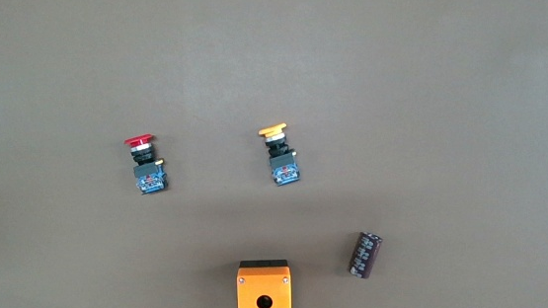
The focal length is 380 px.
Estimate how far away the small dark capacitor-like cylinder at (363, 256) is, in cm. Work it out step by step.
Physical size ≈ 6.5 cm
Endpoints: (357, 276), (372, 233)
Apparent size = sqrt((372 - 357)^2 + (276 - 233)^2) = 46 px
Distance = focal length * physical size / apparent size = 380 * 6.5 / 46 = 53.7 cm
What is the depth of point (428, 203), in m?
0.553
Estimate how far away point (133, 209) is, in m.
0.555
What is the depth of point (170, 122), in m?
0.533
